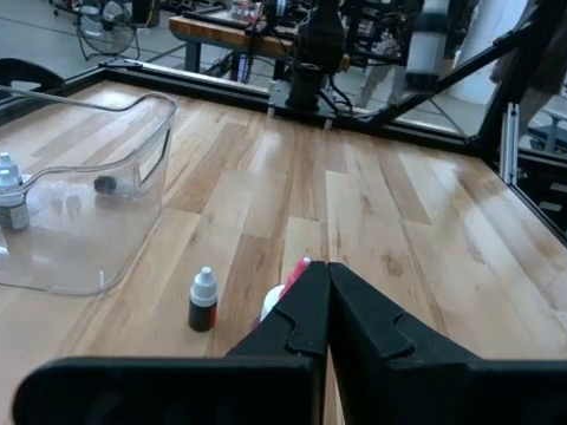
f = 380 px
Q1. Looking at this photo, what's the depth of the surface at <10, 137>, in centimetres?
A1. 46.0 centimetres

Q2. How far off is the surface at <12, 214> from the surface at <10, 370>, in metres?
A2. 0.124 metres

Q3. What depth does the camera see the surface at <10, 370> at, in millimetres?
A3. 222 millimetres

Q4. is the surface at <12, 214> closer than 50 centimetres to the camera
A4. yes

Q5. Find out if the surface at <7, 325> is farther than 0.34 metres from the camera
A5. no

